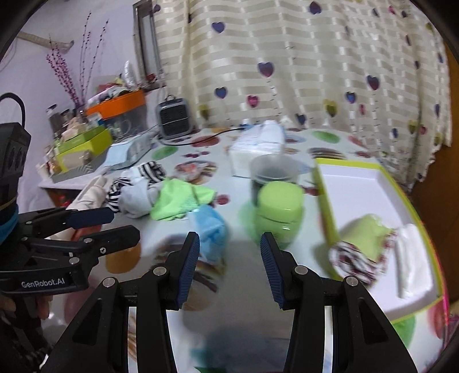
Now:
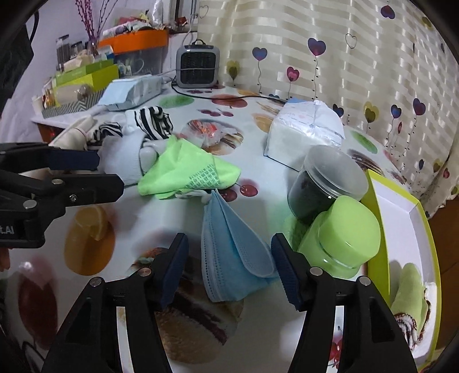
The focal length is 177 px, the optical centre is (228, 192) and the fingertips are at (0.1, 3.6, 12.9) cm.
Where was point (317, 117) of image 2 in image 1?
[259, 136]
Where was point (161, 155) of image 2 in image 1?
[161, 191]
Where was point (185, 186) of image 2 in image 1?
[179, 212]
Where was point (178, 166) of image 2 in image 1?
[174, 197]
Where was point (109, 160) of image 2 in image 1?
[128, 201]
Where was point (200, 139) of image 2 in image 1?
[185, 175]
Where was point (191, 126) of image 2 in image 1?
[178, 169]
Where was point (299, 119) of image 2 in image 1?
[245, 143]
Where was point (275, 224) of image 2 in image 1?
[243, 216]
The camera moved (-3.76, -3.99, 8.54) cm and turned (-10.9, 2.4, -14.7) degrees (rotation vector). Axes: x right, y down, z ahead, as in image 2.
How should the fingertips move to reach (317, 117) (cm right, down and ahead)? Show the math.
In image 1: (259, 136)
Lens distortion: too large to triangulate
Estimated depth ~ 17.9 cm
Right of the camera ~ 10.7 cm
Down from the camera ~ -9.0 cm
Offset = (right, down, depth) - fingertips = (10.7, -9.0, 17.9) - (0.1, 3.6, 12.9) = (10.6, -12.6, 5.0) cm
Between the fingers? no
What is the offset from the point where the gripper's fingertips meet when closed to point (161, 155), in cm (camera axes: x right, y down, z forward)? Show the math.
In image 1: (161, 191)
Lens distortion: too large to triangulate
Estimated depth ~ 16.1 cm
Right of the camera ~ -6.5 cm
Down from the camera ~ -3.6 cm
Offset = (right, down, depth) - fingertips = (-6.5, -3.6, 16.1) - (0.1, 3.6, 12.9) = (-6.6, -7.2, 3.2) cm
Between the fingers? no
